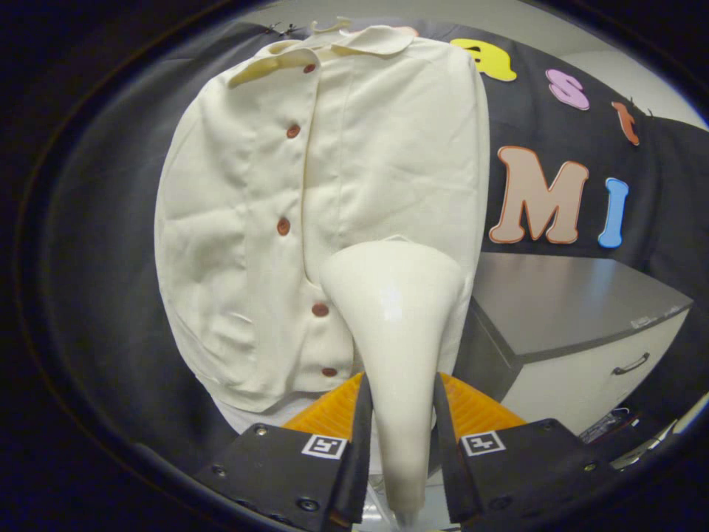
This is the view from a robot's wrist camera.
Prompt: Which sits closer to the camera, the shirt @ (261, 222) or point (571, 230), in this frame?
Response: shirt @ (261, 222)

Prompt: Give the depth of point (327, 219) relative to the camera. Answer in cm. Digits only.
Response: 19.1

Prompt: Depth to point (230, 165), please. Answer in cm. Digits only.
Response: 18.9

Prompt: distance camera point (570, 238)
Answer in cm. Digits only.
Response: 49.5

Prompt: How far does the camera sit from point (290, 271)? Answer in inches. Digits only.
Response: 8.0

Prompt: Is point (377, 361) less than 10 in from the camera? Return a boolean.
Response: True

